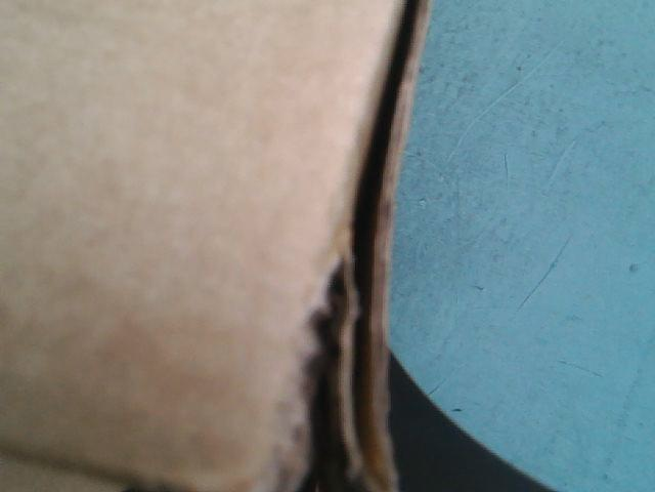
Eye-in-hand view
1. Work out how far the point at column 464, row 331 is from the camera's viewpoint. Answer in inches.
9.3in from the camera.
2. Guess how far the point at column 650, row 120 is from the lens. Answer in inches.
It's roughly 10.4in from the lens.
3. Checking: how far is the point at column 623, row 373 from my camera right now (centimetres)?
Close to 23.0cm.
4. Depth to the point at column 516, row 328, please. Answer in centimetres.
Approximately 23.5cm.
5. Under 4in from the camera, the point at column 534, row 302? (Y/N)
N
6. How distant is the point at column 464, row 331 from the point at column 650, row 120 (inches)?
Looks like 5.9in.
